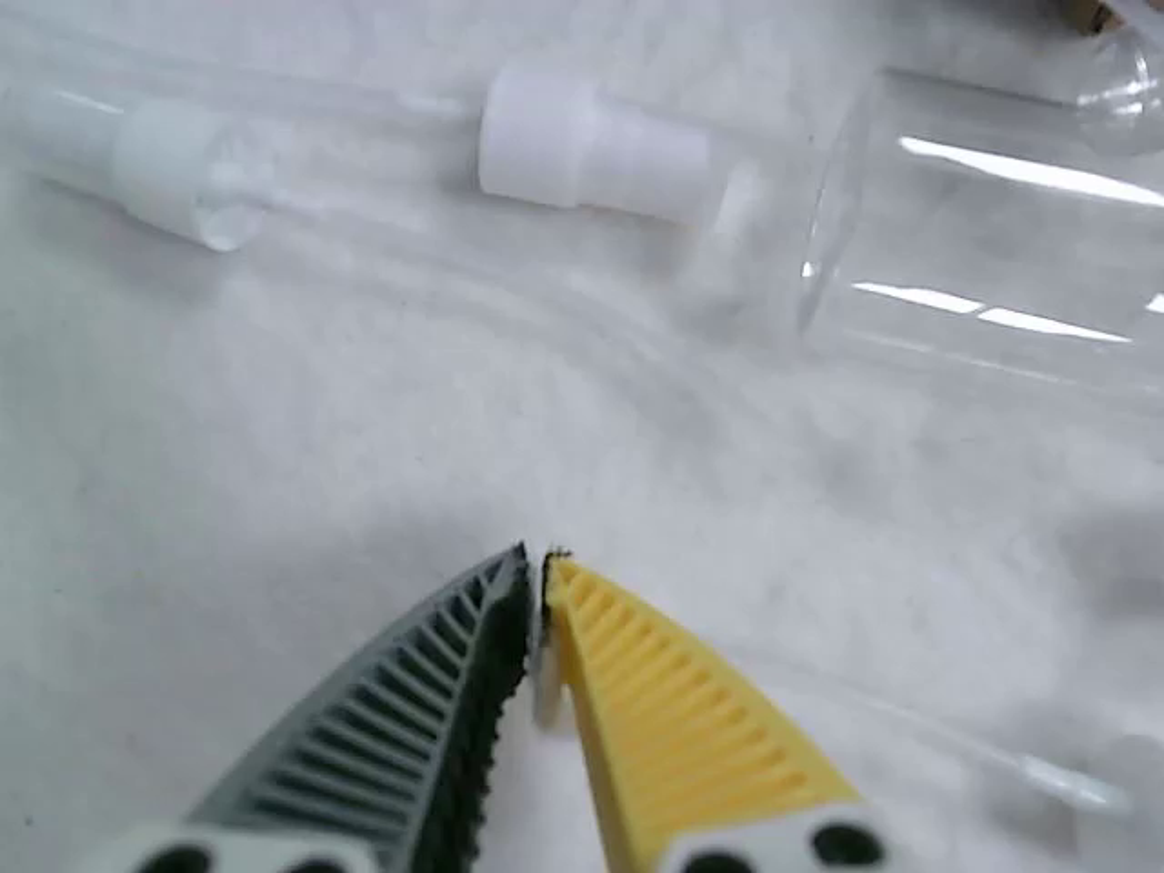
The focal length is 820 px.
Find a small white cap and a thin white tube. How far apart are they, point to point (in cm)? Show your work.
Small white cap: pixel (564, 144), depth: about 14.7 cm
Thin white tube: pixel (82, 53), depth: about 16.6 cm
Offset across the image: about 10.0 cm
Depth offset = 16.6 - 14.7 = 1.9 cm
Straight-line distance = sqrt(offset across the image^2 + depth offset^2) = sqrt(10.0^2 + 1.9^2) = 10.2 cm
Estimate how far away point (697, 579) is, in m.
0.151
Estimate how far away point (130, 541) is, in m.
0.155
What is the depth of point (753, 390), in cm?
15.4
